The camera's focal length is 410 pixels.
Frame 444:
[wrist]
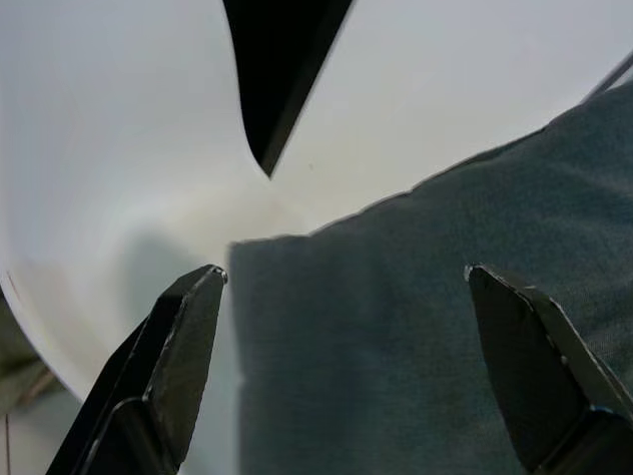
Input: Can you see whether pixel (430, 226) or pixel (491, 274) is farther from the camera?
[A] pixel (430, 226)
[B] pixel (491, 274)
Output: [A]
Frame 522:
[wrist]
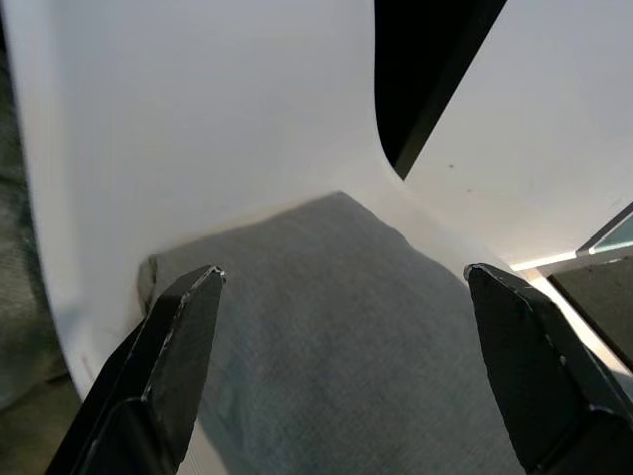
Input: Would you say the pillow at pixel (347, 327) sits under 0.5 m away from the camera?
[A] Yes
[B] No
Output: [A]
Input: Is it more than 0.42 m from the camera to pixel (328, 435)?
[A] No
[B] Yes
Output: [A]
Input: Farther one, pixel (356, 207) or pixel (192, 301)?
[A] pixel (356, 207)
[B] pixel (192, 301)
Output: [A]
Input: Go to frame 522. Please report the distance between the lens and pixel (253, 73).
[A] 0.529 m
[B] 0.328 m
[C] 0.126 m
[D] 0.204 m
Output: [B]
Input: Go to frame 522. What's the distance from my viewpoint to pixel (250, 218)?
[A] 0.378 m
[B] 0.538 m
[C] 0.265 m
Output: [A]
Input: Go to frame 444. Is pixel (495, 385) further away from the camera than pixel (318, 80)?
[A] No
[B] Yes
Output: [A]
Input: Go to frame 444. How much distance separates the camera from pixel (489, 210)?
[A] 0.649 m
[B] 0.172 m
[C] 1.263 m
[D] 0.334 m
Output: [B]
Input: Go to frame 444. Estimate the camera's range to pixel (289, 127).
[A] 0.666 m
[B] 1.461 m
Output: [A]
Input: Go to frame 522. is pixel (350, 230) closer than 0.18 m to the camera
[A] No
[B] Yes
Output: [A]
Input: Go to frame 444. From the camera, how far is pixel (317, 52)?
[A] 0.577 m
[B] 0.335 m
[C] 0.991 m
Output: [A]
